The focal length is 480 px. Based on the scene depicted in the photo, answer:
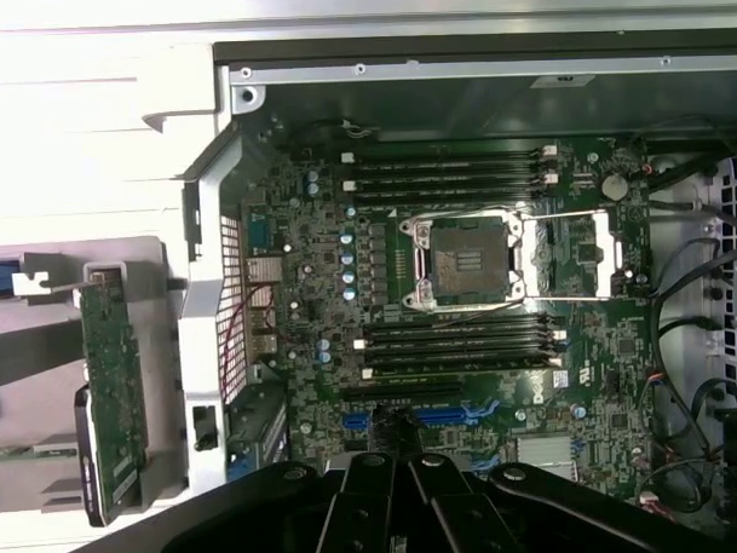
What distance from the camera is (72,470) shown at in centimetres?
36.9

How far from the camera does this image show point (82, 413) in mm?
294

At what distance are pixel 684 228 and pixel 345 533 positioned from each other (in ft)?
1.313

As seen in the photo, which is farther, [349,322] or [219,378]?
[349,322]

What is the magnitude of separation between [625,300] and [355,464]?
1.073 feet

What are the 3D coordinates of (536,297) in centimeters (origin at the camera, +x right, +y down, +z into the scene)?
(12.5, 1.5, 35.2)

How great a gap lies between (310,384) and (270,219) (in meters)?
0.127

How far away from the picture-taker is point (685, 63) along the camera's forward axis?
21.4 centimetres

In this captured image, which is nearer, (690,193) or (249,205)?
(249,205)

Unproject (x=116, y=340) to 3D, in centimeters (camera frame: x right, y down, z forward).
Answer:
(-17.1, 4.4, 32.3)

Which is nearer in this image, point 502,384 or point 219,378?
point 219,378

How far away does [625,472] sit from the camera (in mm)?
367

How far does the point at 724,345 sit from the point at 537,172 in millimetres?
207

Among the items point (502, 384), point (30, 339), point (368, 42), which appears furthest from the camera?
point (502, 384)

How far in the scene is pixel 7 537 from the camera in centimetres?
37.7

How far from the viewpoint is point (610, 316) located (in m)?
0.364

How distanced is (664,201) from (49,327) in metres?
0.473

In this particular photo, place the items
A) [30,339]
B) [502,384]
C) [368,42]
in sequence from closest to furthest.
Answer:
[368,42]
[30,339]
[502,384]

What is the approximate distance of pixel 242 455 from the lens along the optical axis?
0.810 ft

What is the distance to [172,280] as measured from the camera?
375 millimetres

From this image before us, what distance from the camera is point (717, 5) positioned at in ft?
1.205

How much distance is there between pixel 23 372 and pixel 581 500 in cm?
32.9

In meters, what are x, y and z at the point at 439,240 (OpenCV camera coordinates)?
(0.053, -0.027, 0.357)
